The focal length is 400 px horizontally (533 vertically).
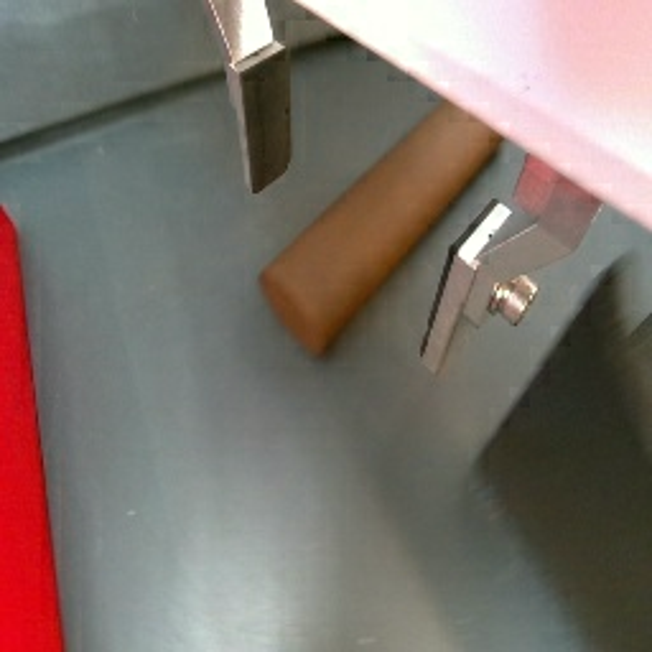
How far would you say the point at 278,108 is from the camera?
0.148 meters

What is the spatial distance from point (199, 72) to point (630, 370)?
9.18 inches

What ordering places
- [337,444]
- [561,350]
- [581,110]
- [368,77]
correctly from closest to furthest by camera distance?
[581,110] → [561,350] → [337,444] → [368,77]

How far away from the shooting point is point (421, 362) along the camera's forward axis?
0.510 feet

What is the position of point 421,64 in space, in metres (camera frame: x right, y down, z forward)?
(0.020, -0.038, 0.077)

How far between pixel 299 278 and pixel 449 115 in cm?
10.4

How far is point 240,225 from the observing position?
188mm

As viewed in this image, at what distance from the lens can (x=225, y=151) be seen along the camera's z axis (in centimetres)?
21.2

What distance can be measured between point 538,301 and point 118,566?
0.175 metres

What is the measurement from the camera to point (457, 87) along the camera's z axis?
7.3 cm

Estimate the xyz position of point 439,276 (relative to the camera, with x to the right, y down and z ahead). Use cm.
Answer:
(5.3, -1.7, 17.5)

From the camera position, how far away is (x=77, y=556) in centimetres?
12.3

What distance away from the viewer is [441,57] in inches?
2.90

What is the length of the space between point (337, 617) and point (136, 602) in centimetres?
6.0

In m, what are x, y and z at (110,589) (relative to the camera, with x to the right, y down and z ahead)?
(-0.063, 0.059, 0.119)

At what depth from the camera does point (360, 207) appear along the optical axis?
0.160m

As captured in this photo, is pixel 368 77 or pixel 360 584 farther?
pixel 368 77

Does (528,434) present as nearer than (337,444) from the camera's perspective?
Yes

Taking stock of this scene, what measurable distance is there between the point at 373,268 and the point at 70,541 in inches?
4.91

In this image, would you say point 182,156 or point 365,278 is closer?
point 365,278

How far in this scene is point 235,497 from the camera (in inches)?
5.19

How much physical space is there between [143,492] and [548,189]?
135 millimetres

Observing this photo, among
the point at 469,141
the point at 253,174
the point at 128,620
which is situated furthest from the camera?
the point at 469,141
